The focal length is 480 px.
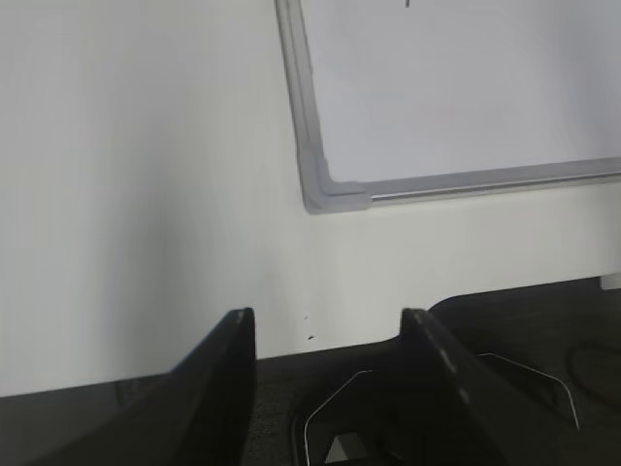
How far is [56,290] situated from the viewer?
32.1cm

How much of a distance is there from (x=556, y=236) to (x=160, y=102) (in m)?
0.314

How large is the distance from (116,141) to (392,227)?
8.31 inches

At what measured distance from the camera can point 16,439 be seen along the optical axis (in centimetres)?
30.1

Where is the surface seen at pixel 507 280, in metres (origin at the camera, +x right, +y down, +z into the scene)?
(0.144, 0.046, 0.352)

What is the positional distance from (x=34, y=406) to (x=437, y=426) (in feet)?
1.002

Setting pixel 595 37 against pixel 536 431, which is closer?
pixel 536 431

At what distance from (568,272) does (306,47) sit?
26.2 cm

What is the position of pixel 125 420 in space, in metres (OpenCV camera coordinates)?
(-0.028, 0.031, 0.072)

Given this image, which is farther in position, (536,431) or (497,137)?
(497,137)

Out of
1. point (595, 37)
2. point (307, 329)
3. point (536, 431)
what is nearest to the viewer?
point (536, 431)

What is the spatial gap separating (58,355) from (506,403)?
0.311 m

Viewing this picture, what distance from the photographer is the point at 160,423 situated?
7.1 centimetres

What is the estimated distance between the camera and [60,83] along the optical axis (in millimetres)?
355

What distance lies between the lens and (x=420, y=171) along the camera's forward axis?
360mm

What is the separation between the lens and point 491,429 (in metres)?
0.069

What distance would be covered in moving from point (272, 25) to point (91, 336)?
0.266 m

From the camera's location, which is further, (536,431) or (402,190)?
(402,190)

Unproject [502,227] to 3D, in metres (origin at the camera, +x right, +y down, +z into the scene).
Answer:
(0.144, 0.008, 0.360)

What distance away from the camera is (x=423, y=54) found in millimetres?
385

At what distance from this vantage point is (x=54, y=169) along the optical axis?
1.115 feet

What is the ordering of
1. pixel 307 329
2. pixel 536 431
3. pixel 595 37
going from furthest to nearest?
1. pixel 595 37
2. pixel 307 329
3. pixel 536 431

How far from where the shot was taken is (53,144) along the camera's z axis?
34.4 centimetres
